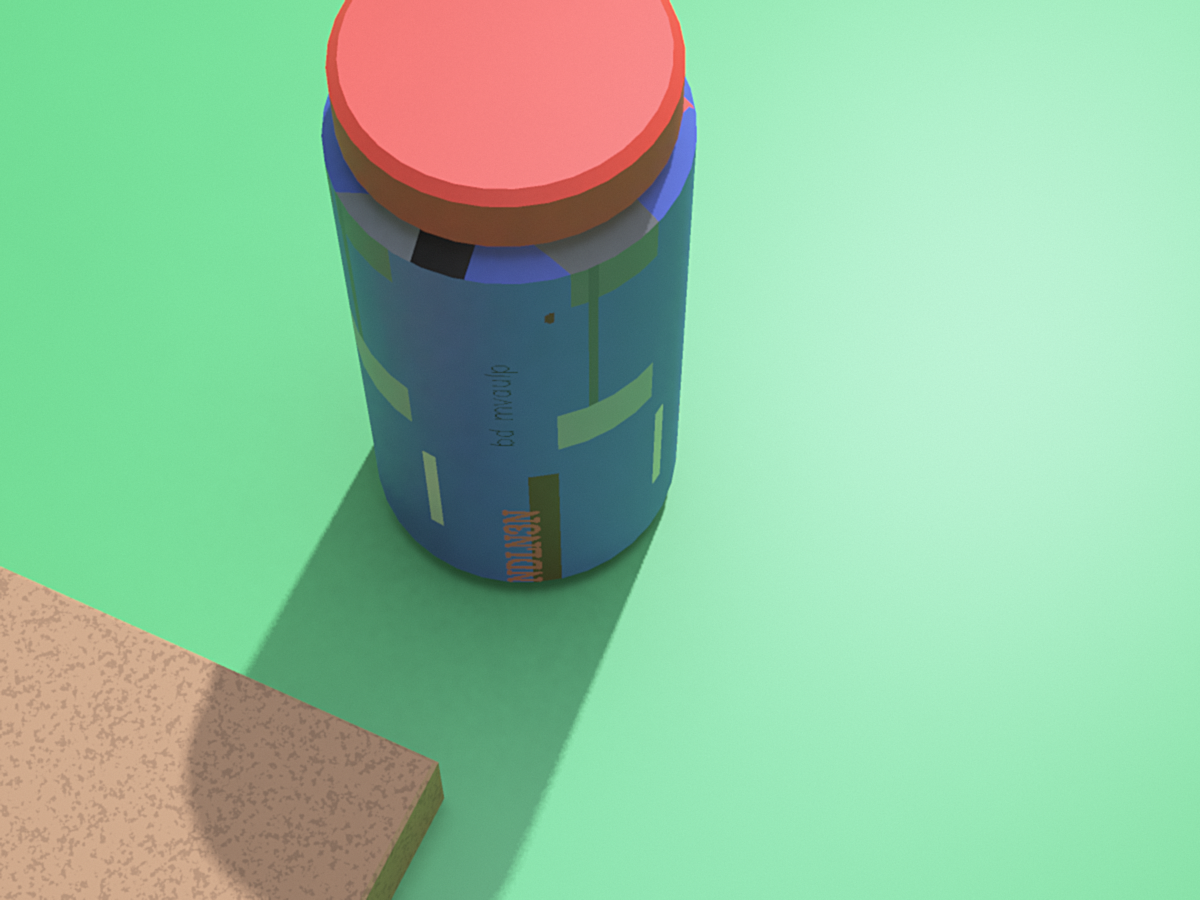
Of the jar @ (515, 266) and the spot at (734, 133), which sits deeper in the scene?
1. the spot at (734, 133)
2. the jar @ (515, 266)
1. the spot at (734, 133)
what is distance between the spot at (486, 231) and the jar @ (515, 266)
1.0 centimetres
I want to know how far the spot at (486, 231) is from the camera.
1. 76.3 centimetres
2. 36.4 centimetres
2. 36.4 centimetres
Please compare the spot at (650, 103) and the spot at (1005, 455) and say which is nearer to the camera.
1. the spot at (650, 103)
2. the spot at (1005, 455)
1. the spot at (650, 103)
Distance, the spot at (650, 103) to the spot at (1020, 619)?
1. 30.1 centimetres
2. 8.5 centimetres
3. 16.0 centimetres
3. 16.0 centimetres
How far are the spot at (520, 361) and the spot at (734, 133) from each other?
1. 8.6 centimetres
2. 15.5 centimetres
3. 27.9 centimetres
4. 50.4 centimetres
2. 15.5 centimetres
